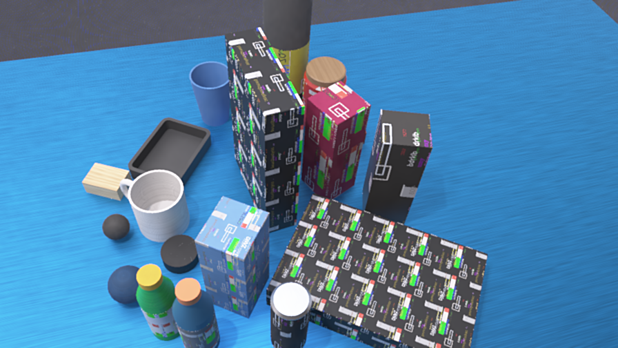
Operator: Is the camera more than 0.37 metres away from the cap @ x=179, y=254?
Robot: Yep.
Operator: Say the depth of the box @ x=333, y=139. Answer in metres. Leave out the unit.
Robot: 0.779
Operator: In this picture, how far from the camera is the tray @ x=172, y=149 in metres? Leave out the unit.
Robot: 0.963
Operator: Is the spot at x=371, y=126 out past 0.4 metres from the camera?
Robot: Yep.
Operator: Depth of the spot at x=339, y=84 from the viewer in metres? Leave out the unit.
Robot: 0.805
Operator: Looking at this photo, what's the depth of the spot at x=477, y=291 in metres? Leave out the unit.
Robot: 0.760
